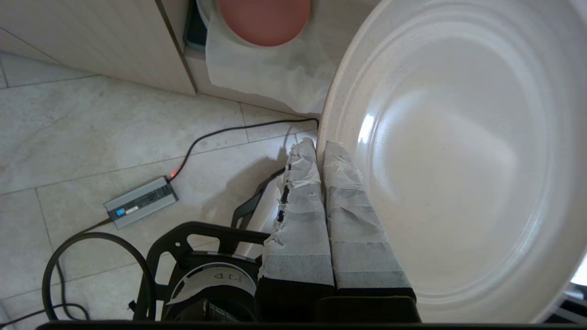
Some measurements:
Q1. If the photo were rotated 360 degrees, which side would the plate located at column 455, row 115 end up on, right or left?
A1. right

Q2. Sliding the grey power brick located at column 143, row 200 straight sideways out of the frame, which way is the longer trip, right or left?
A2. right

